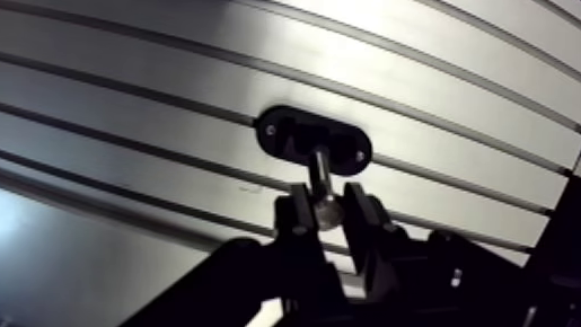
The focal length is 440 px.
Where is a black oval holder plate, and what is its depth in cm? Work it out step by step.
Location: (295, 132)
Opposite edges: (254, 123), (370, 158)
Size in pixels = sqrt((370 - 254)^2 + (158 - 123)^2) = 121 px
Real size ≈ 10.6 cm
Distance from the camera = focal length * real size / size in pixels = 440 * 10.6 / 121 = 38.5 cm
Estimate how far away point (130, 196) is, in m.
0.404
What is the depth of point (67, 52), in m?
0.355
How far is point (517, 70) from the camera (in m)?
0.347
